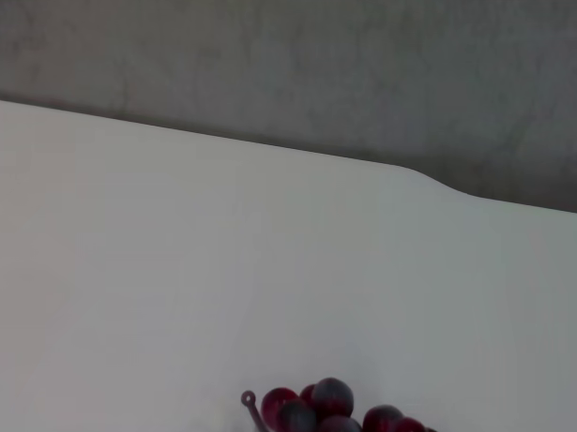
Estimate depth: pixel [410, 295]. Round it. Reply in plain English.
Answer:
The photo places pixel [410, 295] at a depth of 34 centimeters.
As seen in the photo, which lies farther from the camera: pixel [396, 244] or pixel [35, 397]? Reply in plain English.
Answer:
Of pixel [396, 244] and pixel [35, 397], the one sitting further away is pixel [396, 244].
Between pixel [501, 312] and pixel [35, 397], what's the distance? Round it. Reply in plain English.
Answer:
The segment joining pixel [501, 312] and pixel [35, 397] has a length of 26 centimeters.
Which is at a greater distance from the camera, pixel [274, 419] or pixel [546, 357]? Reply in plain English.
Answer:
Out of pixel [274, 419] and pixel [546, 357], the one further from the camera is pixel [546, 357].
